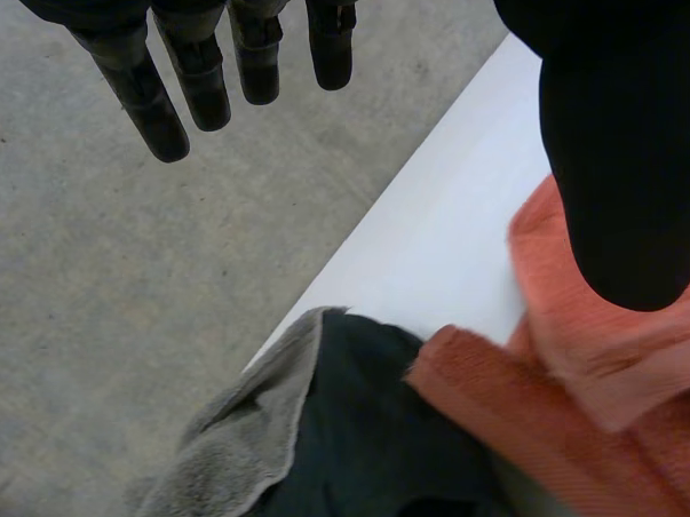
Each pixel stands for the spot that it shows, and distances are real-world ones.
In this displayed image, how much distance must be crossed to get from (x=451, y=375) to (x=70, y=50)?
0.543 meters

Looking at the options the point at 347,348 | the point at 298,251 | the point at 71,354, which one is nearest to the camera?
the point at 347,348

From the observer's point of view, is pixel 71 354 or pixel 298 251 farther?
pixel 298 251

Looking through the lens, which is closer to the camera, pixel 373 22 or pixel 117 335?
pixel 117 335

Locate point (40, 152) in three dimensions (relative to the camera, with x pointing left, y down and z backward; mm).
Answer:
(337, -117, -495)

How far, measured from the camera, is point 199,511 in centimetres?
23.0

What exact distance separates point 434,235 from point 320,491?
26.6 centimetres

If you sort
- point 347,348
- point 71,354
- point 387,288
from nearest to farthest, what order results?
point 347,348, point 387,288, point 71,354

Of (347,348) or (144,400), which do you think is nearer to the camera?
(347,348)

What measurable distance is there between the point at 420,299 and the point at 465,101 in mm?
399

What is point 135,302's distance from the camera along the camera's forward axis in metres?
0.540

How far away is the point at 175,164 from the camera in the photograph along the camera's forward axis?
0.550 m

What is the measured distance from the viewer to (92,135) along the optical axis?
1.684ft

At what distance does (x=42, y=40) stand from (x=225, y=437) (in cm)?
48.3

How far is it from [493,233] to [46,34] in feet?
1.696

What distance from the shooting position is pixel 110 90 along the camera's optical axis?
20.38 inches

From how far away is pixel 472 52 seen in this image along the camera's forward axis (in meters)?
0.710

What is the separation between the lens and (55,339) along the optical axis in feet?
1.671

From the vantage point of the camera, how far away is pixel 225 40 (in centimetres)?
56.5

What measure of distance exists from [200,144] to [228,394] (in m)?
0.347

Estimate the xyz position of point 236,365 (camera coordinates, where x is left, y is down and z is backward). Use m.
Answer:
(0.143, 0.141, -0.589)

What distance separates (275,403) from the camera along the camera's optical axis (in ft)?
0.999

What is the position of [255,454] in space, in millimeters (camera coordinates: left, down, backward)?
(53, 116, -264)
